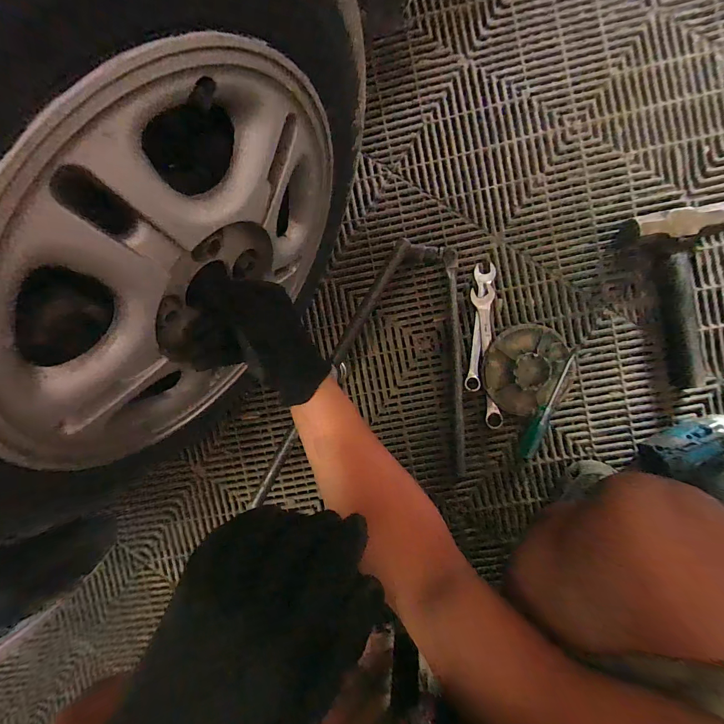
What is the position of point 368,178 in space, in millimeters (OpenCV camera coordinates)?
(10, -300, 585)

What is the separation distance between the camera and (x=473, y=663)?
260 mm

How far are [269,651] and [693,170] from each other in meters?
0.728

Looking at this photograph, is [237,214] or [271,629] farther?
[237,214]

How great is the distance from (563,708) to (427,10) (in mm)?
823

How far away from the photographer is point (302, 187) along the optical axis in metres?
0.391

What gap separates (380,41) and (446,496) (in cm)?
73.0

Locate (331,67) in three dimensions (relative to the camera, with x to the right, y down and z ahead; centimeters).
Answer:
(-2.6, -24.7, 30.0)

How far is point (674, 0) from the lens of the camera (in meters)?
0.508

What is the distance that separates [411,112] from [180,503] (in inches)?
29.75

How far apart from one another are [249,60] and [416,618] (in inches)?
16.87

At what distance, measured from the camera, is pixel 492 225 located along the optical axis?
0.568m

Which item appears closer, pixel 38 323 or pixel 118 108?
pixel 118 108

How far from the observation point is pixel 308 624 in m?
0.198

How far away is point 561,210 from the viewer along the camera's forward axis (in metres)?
0.556

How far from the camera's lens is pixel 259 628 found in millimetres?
192

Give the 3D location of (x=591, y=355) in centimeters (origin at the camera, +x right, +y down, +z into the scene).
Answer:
(35.9, -1.1, 56.2)

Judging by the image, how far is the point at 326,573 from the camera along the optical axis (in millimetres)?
212

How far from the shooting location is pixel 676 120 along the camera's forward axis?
0.512 m

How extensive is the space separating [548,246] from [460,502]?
0.429m

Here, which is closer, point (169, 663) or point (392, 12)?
point (169, 663)

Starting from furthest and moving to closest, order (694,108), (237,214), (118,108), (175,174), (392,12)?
(694,108), (392,12), (237,214), (175,174), (118,108)

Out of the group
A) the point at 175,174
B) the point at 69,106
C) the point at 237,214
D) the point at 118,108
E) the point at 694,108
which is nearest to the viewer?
the point at 69,106
